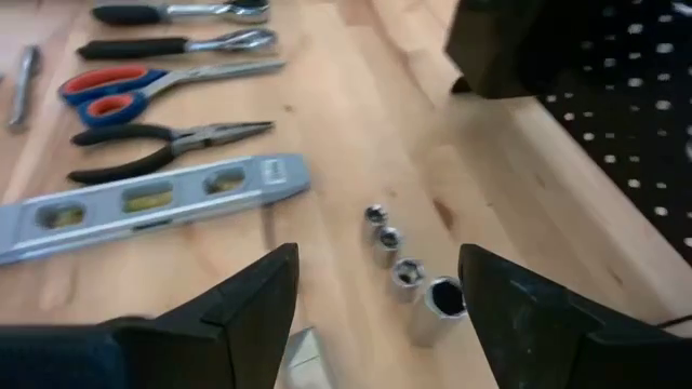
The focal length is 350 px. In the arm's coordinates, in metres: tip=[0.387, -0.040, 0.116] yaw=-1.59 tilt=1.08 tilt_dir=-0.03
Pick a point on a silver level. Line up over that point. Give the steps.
Silver level: pixel (61, 222)
Going straight down, the gripper lands at: (362, 365)
Gap right in the picture ≈ -0.200 m
Gap up in the picture ≈ 0.080 m
Picture right, in the arm's axes = (cos(yaw), sin(yaw)) = (cos(-1.59), sin(-1.59)) = (-0.019, -1.000)
Picture up, in the arm's axes = (-sin(yaw), cos(yaw)) = (1.000, -0.019)
Move = gap right × picture right + gap up × picture up = -0.200 × (-0.019, -1.000) + 0.080 × (1.000, -0.019) = (0.084, 0.198) m
Target = tip + move = (0.387, -0.040) + (0.084, 0.198) = (0.471, 0.158) m
Length of the move = √(0.084² + 0.198²) = 0.215 m
Lined up before the move (within 0.02 m)? 0.215 ≥ 0.02, so no
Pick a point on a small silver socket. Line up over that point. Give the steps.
Small silver socket: pixel (407, 279)
Going straight down, the gripper lands at: (362, 365)
Gap right in the picture ≈ 0.027 m
Gap up in the picture ≈ 0.044 m
Picture right, in the arm's axes = (cos(yaw), sin(yaw)) = (cos(-1.59), sin(-1.59)) = (-0.019, -1.000)
Picture up, in the arm's axes = (-sin(yaw), cos(yaw)) = (1.000, -0.019)
Move = gap right × picture right + gap up × picture up = 0.027 × (-0.019, -1.000) + 0.044 × (1.000, -0.019) = (0.043, -0.028) m
Target = tip + move = (0.387, -0.040) + (0.043, -0.028) = (0.430, -0.068) m
Length of the move = √(0.043² + (-0.028)²) = 0.051 m
Lined up before the move (within 0.02 m)? 0.051 ≥ 0.02, so no
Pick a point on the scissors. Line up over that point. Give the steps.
Scissors: pixel (109, 92)
Going straight down, the gripper lands at: (362, 365)
Gap right in the picture ≈ -0.226 m
Gap up in the picture ≈ 0.221 m
Picture right, in the arm's axes = (cos(yaw), sin(yaw)) = (cos(-1.59), sin(-1.59)) = (-0.019, -1.000)
Picture up, in the arm's axes = (-sin(yaw), cos(yaw)) = (1.000, -0.019)
Move = gap right × picture right + gap up × picture up = -0.226 × (-0.019, -1.000) + 0.221 × (1.000, -0.019) = (0.225, 0.222) m
Target = tip + move = (0.387, -0.040) + (0.225, 0.222) = (0.612, 0.182) m
Length of the move = √(0.225² + 0.222²) = 0.316 m
Lined up before the move (within 0.02 m)? 0.316 ≥ 0.02, so no
